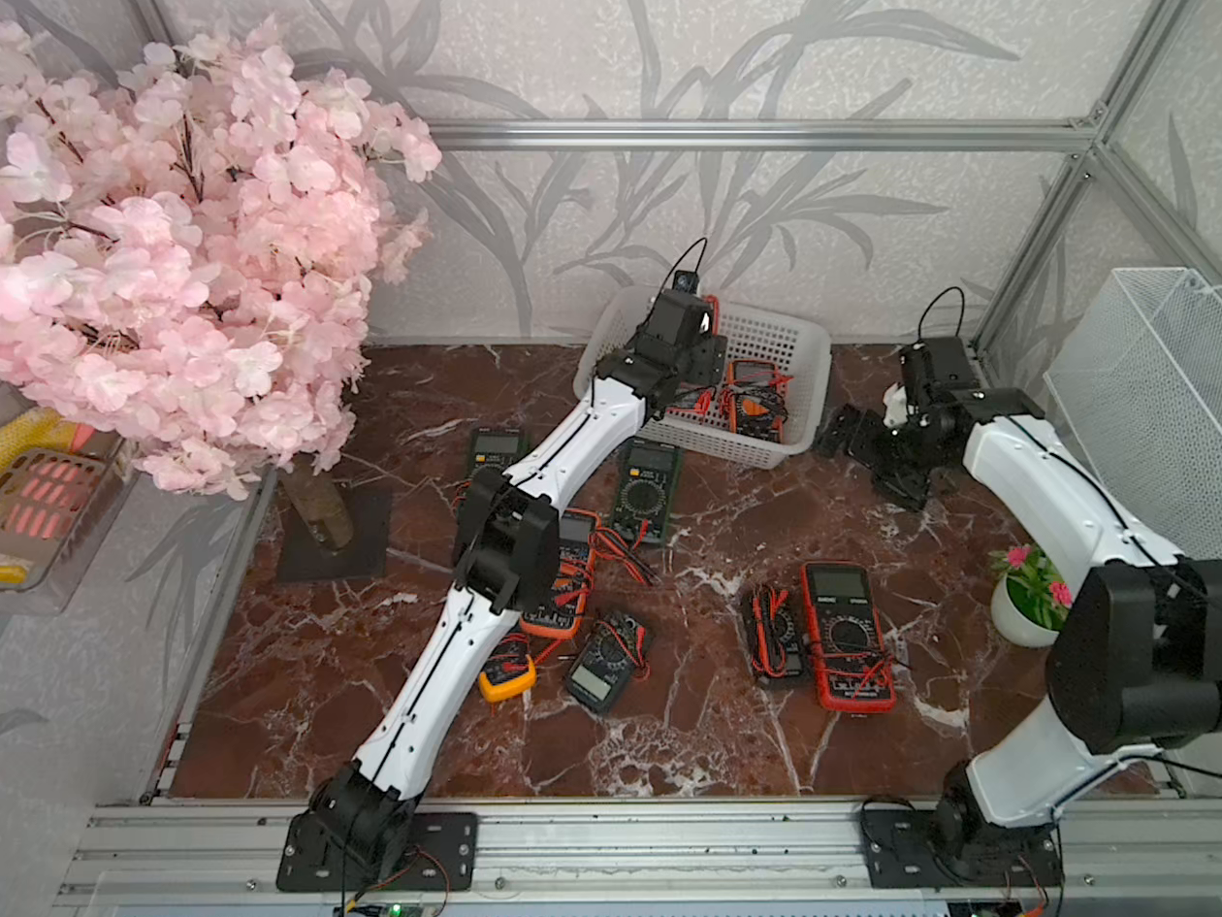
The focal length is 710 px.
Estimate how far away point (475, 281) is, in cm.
117.4
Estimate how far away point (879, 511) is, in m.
1.022
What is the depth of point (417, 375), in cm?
119.6
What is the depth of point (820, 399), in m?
1.026
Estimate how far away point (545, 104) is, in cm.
95.2
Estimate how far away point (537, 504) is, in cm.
66.8
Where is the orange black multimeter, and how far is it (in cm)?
(754, 402), 107.8 cm
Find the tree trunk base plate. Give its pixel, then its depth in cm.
(364, 556), 96.5 cm
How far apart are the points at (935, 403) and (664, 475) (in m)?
0.433
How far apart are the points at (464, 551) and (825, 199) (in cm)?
74.4
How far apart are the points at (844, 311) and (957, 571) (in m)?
0.476
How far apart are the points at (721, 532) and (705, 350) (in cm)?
25.7
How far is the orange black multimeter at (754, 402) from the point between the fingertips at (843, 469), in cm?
20.8
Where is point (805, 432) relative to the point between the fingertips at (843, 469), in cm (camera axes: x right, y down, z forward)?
-2.6, -4.4, 8.2
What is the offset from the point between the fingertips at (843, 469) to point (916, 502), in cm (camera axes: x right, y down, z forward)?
6.2, 3.2, -7.5
